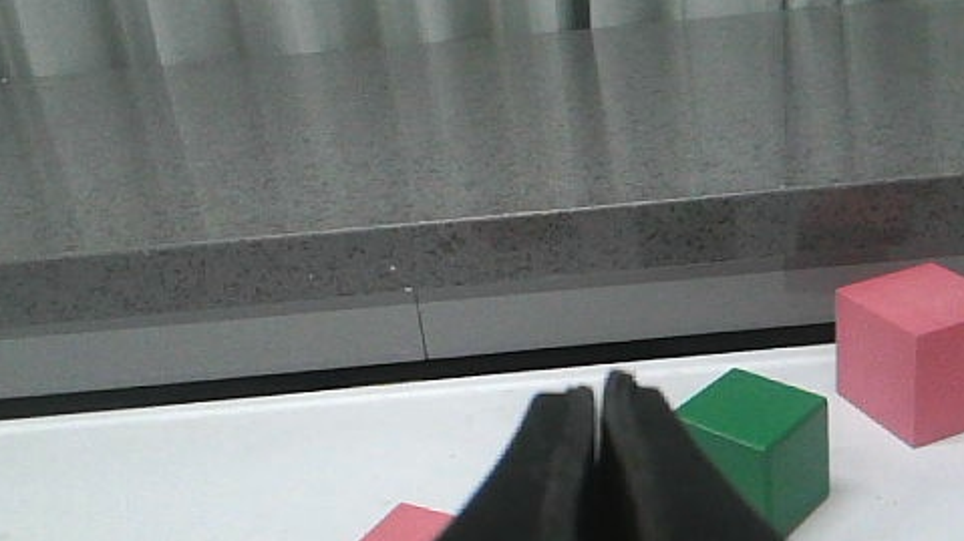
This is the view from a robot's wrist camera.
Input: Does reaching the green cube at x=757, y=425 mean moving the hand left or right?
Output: right
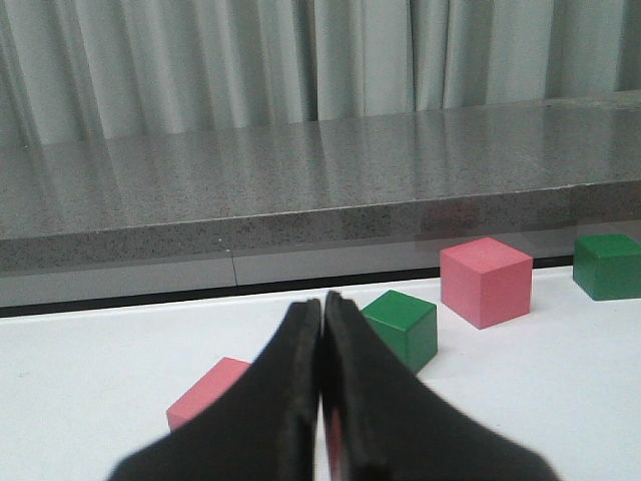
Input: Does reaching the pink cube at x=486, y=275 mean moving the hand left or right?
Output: right
